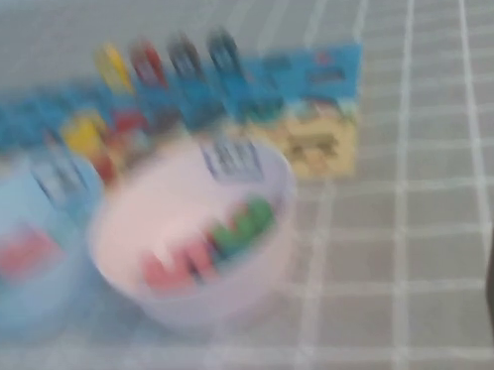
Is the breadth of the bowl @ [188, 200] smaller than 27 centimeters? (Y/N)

Y.

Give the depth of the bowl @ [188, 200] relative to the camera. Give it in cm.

39.7 centimeters.

